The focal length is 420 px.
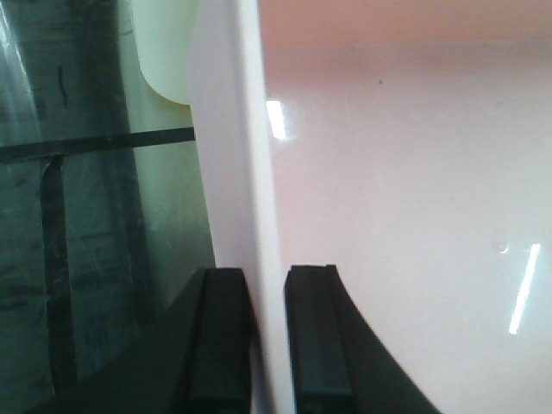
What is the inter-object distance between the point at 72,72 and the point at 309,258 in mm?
339

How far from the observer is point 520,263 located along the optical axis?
0.229 metres

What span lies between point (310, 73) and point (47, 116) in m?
0.285

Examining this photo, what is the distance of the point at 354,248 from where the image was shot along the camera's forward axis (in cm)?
20.4

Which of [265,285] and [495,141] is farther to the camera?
[495,141]

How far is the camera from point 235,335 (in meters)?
0.083

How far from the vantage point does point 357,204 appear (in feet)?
0.676

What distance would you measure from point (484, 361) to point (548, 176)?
0.109m

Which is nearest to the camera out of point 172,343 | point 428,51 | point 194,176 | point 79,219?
point 172,343

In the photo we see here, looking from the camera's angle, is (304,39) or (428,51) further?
(428,51)

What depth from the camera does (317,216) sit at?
0.657ft

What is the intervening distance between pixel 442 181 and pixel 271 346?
0.546 feet

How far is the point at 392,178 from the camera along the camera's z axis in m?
0.212

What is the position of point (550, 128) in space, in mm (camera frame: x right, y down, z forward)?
(162, -35, 244)

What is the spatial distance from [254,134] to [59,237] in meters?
0.290

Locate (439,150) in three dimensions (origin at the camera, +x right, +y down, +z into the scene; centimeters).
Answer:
(9.0, -2.0, 22.2)

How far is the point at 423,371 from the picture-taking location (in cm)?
20.6

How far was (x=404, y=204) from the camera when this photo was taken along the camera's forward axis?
0.698 feet

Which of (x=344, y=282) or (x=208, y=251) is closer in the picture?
(x=344, y=282)

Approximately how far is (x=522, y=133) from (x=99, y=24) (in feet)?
1.370

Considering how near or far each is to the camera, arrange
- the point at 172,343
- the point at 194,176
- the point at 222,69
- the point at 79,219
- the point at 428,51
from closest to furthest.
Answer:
the point at 172,343, the point at 222,69, the point at 428,51, the point at 79,219, the point at 194,176

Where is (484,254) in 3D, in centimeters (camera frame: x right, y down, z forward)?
(11.3, 3.4, 22.3)

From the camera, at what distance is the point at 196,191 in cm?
37.4
